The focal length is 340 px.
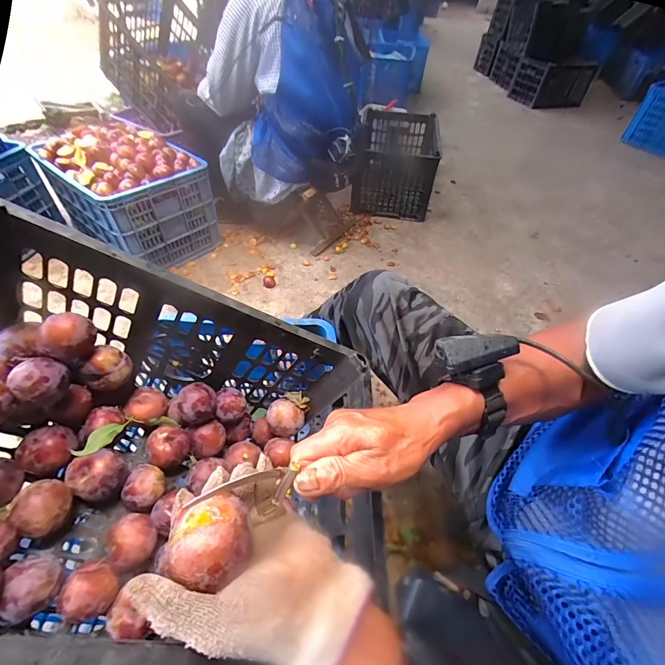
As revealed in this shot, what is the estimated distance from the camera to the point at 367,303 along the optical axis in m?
0.54

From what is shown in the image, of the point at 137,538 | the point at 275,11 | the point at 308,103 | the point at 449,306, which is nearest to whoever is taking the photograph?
the point at 137,538

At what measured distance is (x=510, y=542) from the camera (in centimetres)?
30.0

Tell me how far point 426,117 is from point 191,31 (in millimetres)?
1178

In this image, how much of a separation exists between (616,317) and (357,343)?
361mm

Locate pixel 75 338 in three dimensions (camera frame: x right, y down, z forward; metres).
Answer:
(-0.314, 0.007, 0.413)

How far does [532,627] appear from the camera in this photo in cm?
32.1

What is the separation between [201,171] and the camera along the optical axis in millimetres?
1142

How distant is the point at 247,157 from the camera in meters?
1.12

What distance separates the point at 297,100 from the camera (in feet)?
3.16

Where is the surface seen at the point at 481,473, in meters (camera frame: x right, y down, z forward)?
(0.202, 0.192, 0.459)

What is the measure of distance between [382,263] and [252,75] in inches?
29.19

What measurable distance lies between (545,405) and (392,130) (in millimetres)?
1922

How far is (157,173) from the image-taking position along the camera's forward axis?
1.04 metres

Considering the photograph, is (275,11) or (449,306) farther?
(449,306)

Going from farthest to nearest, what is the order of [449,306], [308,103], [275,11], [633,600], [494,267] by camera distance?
[494,267] > [449,306] > [308,103] > [275,11] > [633,600]

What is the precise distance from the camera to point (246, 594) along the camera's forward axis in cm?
22.3

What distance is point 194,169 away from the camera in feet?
3.67

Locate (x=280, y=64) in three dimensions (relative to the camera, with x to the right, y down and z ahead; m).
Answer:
(-0.138, -0.709, 0.895)

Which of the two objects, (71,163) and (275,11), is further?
(71,163)

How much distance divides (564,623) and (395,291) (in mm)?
405

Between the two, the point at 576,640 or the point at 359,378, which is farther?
the point at 359,378

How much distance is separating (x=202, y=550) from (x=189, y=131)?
1396mm
